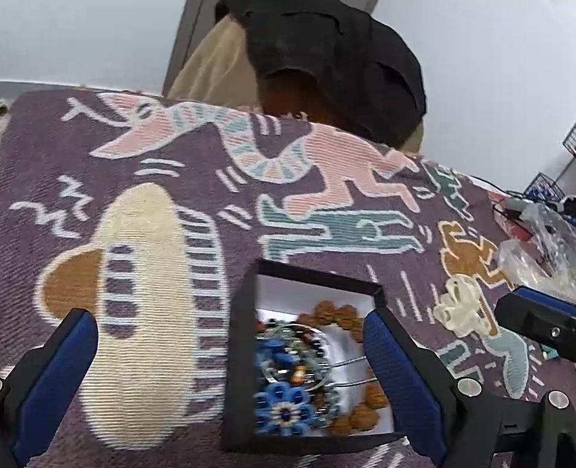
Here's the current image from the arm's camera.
Need the farther of the black jewelry box @ (x=243, y=366) and the black garment @ (x=335, y=51) from the camera. The black garment.
distance from the black jewelry box @ (x=243, y=366) to the patterned purple blanket @ (x=132, y=168)? 22.1 cm.
Between the patterned purple blanket @ (x=132, y=168) and the surface at (x=284, y=381), which is at greater depth? The patterned purple blanket @ (x=132, y=168).
Depth comparison between the surface at (x=332, y=240) and the surface at (x=340, y=364): which is farther? The surface at (x=332, y=240).
I want the one farther from the camera, the surface at (x=180, y=349) or the surface at (x=242, y=252). The surface at (x=242, y=252).
Measured from the camera, is the surface at (x=411, y=464) farther than the surface at (x=220, y=185)? True or false? False.
Please determine how far apart the surface at (x=332, y=240) and the black garment @ (x=335, y=51) are. 44.6 cm.
